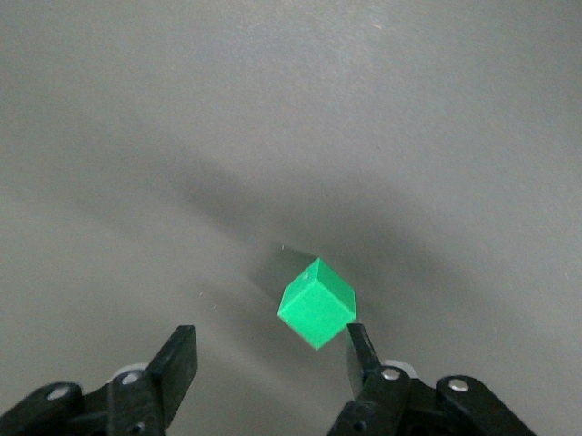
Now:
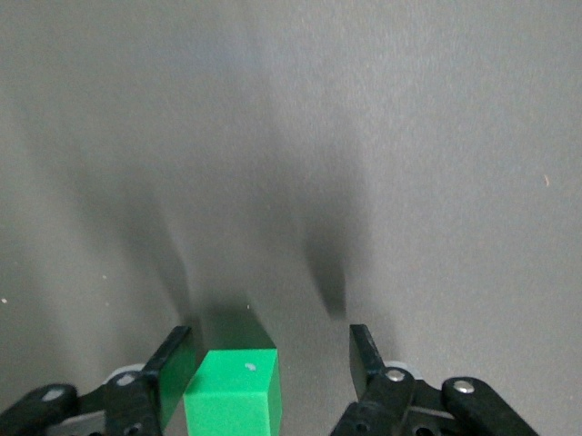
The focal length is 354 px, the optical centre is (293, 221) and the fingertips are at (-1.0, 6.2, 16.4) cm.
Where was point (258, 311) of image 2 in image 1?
[292, 246]
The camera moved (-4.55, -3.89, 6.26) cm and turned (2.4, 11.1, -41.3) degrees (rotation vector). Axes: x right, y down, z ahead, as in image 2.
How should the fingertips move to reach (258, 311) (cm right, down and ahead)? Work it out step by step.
Same point in image 1: (292, 246)
Lens distortion: small
With the camera's turn undone = (292, 246) rotated by (-2.4, -11.1, 41.3) degrees = (206, 229)
Disparity in y = 229 - 311 = -82 px
Pixels from centre = 229 - 221 = 8 px
Depth = (focal length * move down - pixels from centre * move ahead) / disparity = (354 * (-3.89) - 8 * 6.26) / (-82) = (-1377.06 - 50.08) / (-82) = -1427.14 / (-82) = 17.4 cm
Right of the camera = (x - centre x) * depth / focal length = (258 - 293) * 17.4 / 354 = -1.7 cm
Down from the camera = (y - centre y) * depth / focal length = (311 - 221) * 17.4 / 354 = 4.4 cm
From the fingertips = (right, down, depth) - fingertips = (-1.7, 4.4, 17.4) - (-1.0, 6.2, 16.4) = (-0.7, -1.8, 1.0) cm
Between the fingers? maybe
